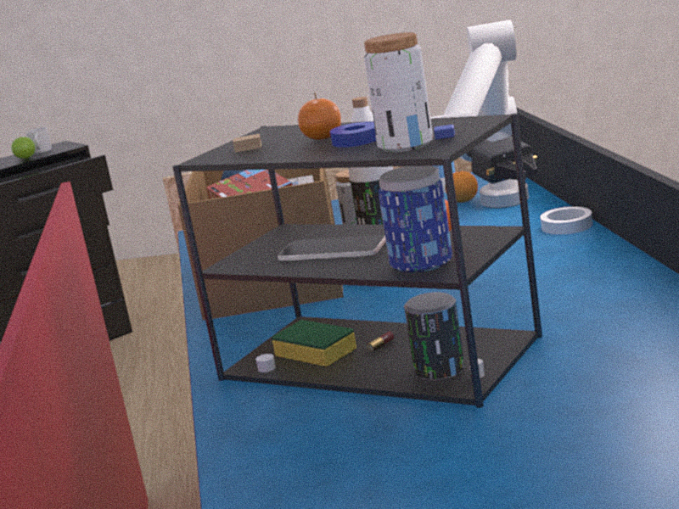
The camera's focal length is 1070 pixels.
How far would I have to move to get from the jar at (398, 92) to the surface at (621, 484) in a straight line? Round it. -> Around 0.6 metres, point to point.
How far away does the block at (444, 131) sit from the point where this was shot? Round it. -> Approximately 1.5 metres.
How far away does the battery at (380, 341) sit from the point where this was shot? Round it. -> I'd say 1.7 metres.
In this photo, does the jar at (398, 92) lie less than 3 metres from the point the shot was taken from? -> yep
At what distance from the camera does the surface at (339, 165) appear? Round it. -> I'd estimate 1.4 metres.
